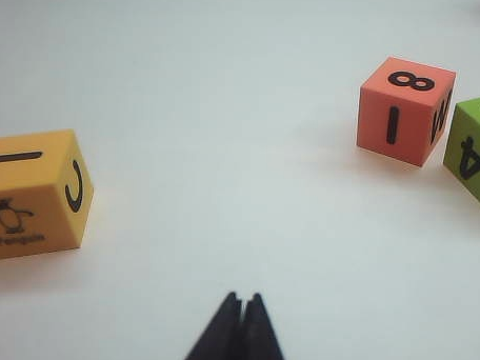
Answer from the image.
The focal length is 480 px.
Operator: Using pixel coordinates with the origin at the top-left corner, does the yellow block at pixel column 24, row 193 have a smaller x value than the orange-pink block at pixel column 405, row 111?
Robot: Yes
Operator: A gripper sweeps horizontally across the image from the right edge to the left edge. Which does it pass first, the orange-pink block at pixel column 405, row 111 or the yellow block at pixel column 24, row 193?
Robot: The orange-pink block
